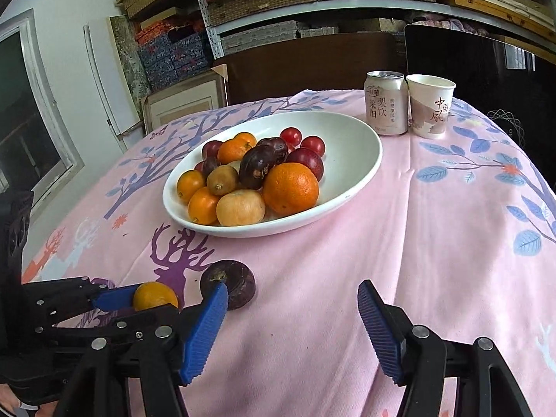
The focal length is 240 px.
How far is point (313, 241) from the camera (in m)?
0.198
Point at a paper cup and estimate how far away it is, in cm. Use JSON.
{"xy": [429, 92], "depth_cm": 23.6}
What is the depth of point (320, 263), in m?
0.182
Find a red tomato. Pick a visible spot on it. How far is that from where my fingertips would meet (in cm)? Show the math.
Where the fingertips would meet: pixel (295, 289), depth ≈ 12.9 cm
Red tomato: pixel (316, 143), depth ≈ 26.4 cm
Ahead = object depth − fingertip depth = 26.4 − 12.9 = 13.5 cm
Right of the fingertips ≈ 2.6 cm
Down from the fingertips ≈ -12.8 cm
Straight-line distance = √(ahead² + right² + down²) = √(13.5² + 2.6² + (-12.8)²) = 18.8 cm
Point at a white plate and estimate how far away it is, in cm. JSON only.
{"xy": [353, 155], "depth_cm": 26.1}
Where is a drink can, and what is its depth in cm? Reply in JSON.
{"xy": [386, 88], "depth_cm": 26.3}
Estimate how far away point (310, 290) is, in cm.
16.7
